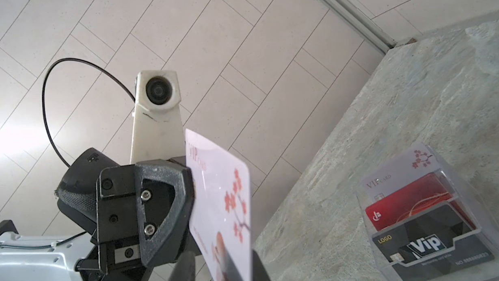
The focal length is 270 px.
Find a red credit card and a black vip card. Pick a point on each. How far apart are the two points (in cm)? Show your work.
Red credit card: pixel (423, 193), depth: about 28.9 cm
Black vip card: pixel (415, 240), depth: about 28.2 cm
Offset in the image plane: about 4.6 cm
Depth offset = 28.9 - 28.2 = 0.7 cm
Straight-line distance = sqrt(offset in the image plane^2 + depth offset^2) = sqrt(4.6^2 + 0.7^2) = 4.7 cm
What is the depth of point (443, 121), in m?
0.396
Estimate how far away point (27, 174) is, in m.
0.715
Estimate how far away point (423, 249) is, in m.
0.278
